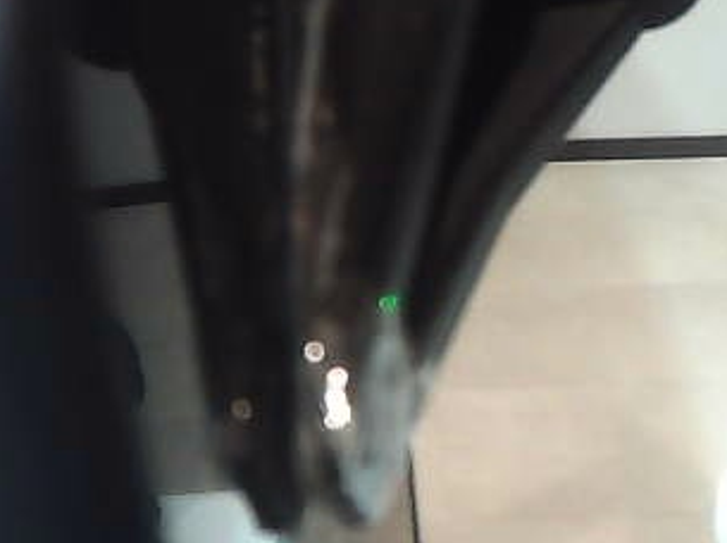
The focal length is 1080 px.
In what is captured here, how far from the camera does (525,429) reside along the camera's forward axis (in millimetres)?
1612

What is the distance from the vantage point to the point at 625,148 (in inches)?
92.32

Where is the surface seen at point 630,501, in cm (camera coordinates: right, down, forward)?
(37.6, 32.4, 148.2)

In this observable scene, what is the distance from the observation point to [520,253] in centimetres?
204.4

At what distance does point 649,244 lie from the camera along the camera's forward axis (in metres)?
2.054

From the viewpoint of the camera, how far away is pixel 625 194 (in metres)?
2.231

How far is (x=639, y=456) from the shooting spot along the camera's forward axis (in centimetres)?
155.6

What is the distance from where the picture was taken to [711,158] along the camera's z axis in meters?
2.354

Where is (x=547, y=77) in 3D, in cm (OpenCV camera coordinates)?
(1.7, -1.8, 10.0)

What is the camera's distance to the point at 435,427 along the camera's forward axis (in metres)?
1.627

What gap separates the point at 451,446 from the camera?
158.9 cm
